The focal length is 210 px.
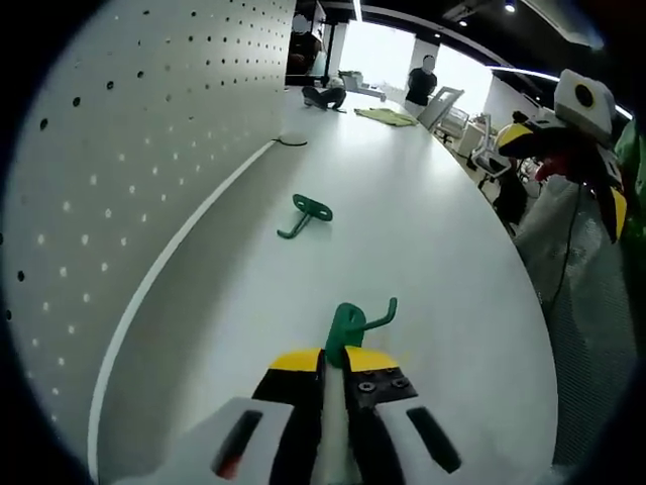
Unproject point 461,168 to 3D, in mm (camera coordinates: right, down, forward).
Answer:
(335, -203, 442)

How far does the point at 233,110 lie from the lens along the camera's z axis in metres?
0.190

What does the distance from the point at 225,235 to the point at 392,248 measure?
0.516 feet

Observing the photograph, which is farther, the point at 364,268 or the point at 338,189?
the point at 338,189

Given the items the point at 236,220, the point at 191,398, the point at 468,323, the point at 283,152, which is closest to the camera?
the point at 191,398

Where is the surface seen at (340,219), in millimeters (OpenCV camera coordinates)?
(11, -29, 217)

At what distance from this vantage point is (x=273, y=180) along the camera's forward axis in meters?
0.255

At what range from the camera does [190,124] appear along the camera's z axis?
0.133 m

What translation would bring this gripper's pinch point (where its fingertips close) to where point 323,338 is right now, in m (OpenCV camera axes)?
(-0.002, 0.009, 0.007)

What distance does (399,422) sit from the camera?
46mm

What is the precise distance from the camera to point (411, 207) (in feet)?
0.837

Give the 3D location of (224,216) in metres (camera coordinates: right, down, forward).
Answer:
(-0.108, -0.032, 0.198)

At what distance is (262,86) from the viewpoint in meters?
0.229

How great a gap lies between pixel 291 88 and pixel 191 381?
1.669 m

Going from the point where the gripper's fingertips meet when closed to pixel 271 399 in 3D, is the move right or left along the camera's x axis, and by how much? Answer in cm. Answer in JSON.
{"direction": "left", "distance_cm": 1.9}

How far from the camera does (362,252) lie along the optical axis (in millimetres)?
190

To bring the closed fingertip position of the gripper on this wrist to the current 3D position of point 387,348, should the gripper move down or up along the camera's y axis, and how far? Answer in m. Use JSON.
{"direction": "down", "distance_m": 0.018}

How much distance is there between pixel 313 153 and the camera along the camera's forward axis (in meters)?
0.331

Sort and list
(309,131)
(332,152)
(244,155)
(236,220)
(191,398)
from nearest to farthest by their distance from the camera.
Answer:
(191,398)
(236,220)
(244,155)
(332,152)
(309,131)

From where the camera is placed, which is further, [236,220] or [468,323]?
[236,220]

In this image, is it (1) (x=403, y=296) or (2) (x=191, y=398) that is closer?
(2) (x=191, y=398)

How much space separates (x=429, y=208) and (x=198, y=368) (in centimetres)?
30.0

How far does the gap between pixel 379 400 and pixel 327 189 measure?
0.762 feet

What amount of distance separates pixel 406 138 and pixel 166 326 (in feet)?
2.068

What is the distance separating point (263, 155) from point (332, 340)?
29.6 cm

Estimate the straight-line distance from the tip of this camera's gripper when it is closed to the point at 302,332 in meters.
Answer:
0.018

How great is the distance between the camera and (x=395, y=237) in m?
0.209
